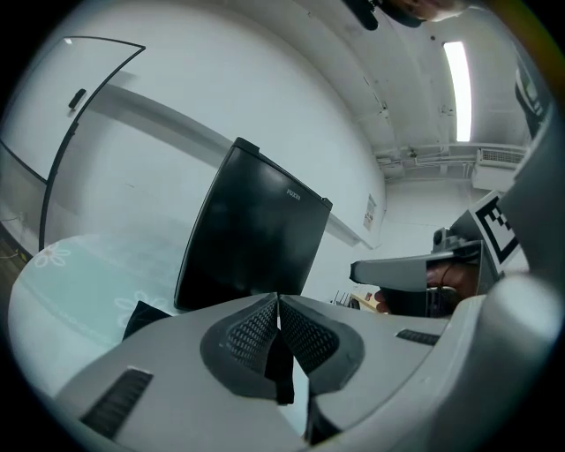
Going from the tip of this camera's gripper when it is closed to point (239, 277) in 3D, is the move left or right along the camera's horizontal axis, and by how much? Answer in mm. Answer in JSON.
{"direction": "left", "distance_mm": 121}

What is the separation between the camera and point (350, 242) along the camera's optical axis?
1.944m

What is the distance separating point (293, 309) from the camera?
3.31 inches

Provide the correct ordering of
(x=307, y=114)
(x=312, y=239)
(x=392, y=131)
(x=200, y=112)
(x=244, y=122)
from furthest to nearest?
(x=392, y=131)
(x=307, y=114)
(x=244, y=122)
(x=200, y=112)
(x=312, y=239)

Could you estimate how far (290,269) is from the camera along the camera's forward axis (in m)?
0.419

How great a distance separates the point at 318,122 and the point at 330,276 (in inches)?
74.54

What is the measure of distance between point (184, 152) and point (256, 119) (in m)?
0.547

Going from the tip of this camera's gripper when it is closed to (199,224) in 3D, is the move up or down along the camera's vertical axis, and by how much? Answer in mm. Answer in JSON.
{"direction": "up", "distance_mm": 54}

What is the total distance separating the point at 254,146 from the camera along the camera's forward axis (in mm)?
306

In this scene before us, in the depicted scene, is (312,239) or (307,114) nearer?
(312,239)

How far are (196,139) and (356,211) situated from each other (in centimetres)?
191.6

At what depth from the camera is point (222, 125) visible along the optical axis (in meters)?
0.679

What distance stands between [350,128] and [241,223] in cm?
207.7

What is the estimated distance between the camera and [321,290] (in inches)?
64.83

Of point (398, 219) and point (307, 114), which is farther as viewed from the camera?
point (398, 219)

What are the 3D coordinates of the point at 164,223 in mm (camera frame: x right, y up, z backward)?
(-738, 8, -672)

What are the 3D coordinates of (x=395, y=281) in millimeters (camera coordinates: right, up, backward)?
(100, -49, -91)

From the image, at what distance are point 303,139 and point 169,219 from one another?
3.961ft

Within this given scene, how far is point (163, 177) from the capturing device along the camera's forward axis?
64.4 cm

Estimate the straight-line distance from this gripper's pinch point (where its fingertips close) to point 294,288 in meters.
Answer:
0.375

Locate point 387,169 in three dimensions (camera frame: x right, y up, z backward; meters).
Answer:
(2.174, 1.160, -2.208)

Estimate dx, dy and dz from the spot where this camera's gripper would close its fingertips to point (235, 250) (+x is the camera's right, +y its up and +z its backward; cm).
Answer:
(-12.5, -0.9, -20.5)

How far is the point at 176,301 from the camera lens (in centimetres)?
24.8

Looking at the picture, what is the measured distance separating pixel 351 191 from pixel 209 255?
1.749m

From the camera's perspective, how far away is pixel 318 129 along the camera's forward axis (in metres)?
1.144

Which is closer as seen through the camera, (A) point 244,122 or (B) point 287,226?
(B) point 287,226

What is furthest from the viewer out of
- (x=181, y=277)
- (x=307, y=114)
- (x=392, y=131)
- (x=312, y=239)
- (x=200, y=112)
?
(x=392, y=131)
